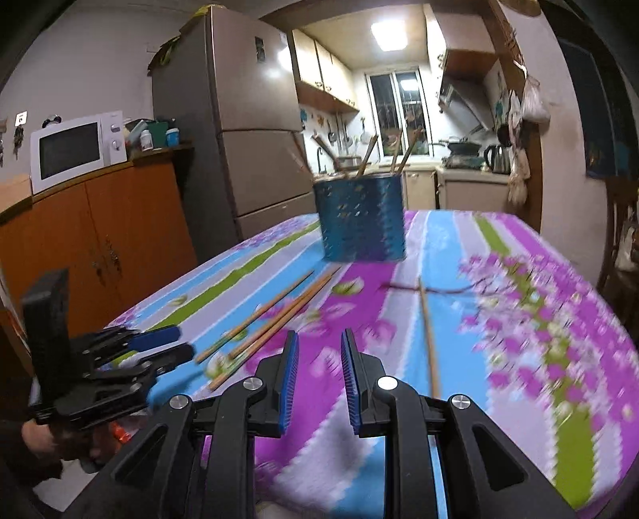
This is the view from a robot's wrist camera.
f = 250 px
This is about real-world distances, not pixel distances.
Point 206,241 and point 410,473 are 118.7 cm apart.
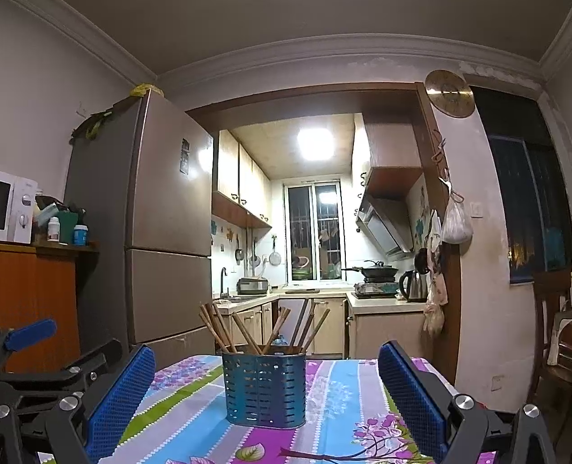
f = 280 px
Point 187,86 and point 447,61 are 190.5 cm apart.
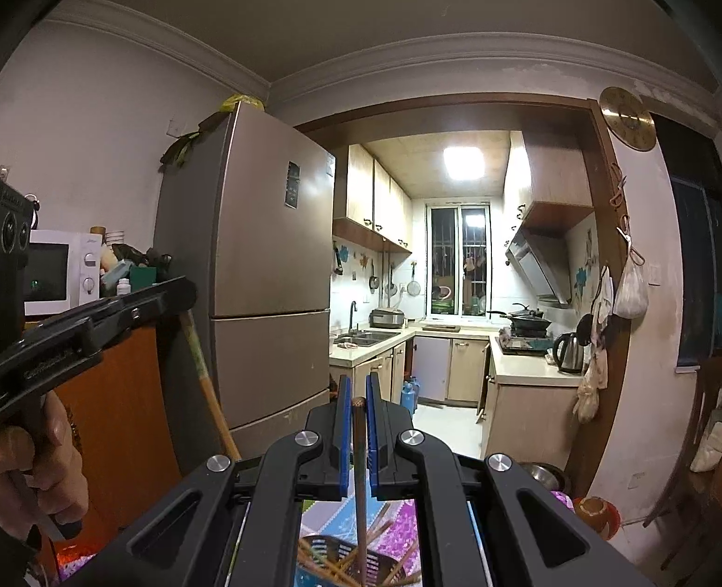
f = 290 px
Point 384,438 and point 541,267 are 203.6 cm apart.
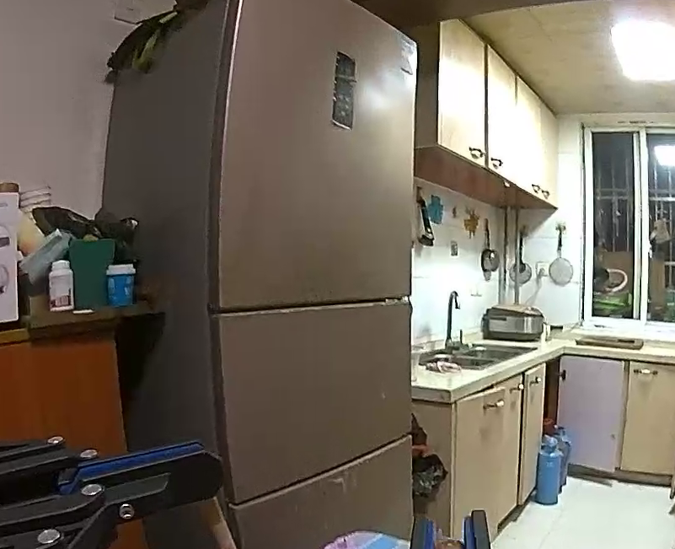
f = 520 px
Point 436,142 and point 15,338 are 156.6 cm apart.
